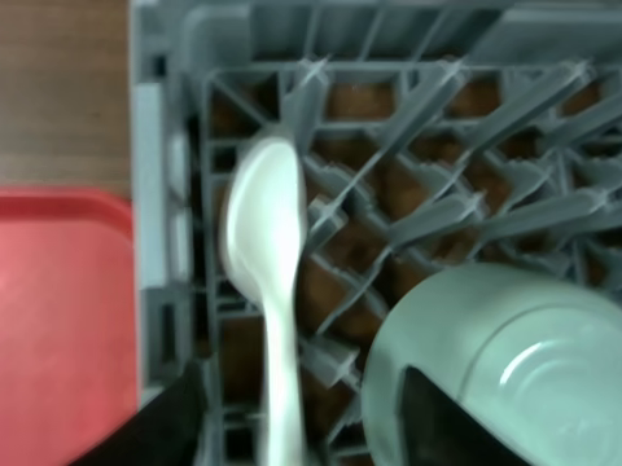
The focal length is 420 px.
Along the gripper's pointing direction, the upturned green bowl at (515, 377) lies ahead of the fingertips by 35 millimeters.
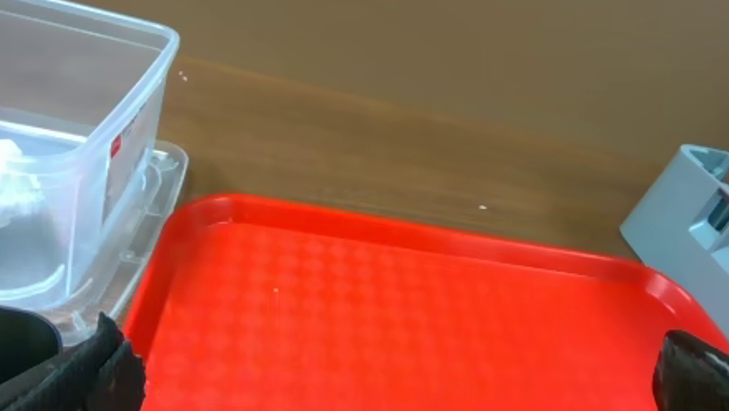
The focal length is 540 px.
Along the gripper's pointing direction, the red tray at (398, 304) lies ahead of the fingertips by 208 millimeters.
